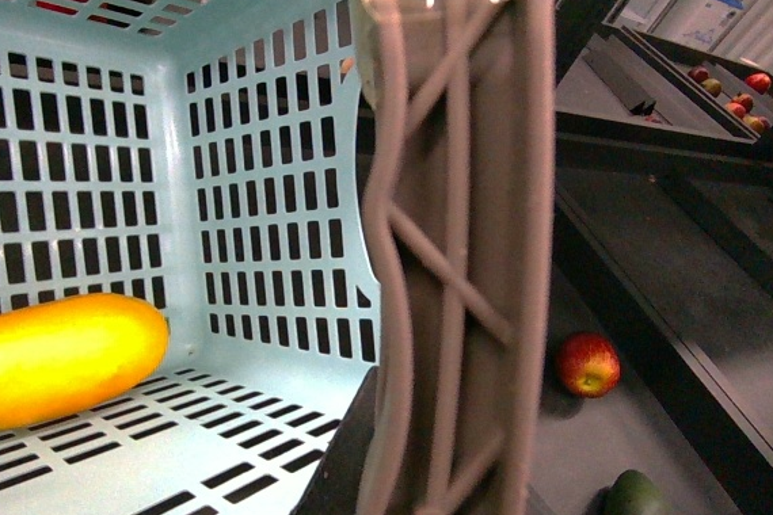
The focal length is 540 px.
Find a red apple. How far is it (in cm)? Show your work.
Pixel: (586, 359)
Edge pixels: (564, 341), (611, 388)
Apparent span = √((611 − 564)² + (388 − 341)²) = 66 px
Real span ≈ 8.2 cm
Distance from the camera = focal length × real span / apparent span = 540 × 8.2 / 66 = 67.1 cm
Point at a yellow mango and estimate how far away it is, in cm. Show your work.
Pixel: (29, 366)
Edge pixels: (25, 307), (54, 418)
Apparent span = √((54 − 25)² + (418 − 307)²) = 115 px
Real span ≈ 5.5 cm
Distance from the camera = focal length × real span / apparent span = 540 × 5.5 / 115 = 25.8 cm
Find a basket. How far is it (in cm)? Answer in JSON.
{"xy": [134, 115], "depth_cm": 33.1}
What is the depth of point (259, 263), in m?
0.320
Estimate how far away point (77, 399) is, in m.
0.262
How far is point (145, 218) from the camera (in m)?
0.331
